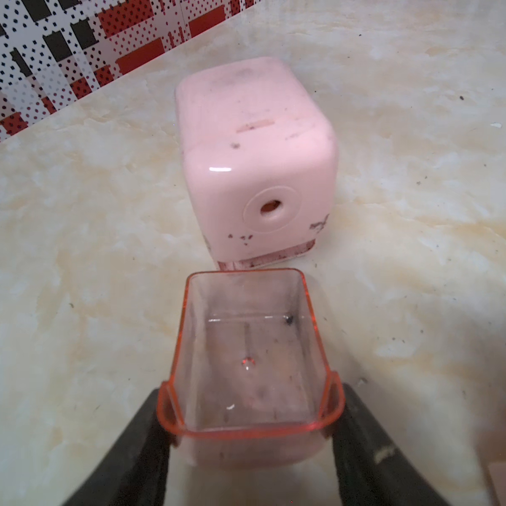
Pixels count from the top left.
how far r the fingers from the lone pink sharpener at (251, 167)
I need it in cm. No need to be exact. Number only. 8
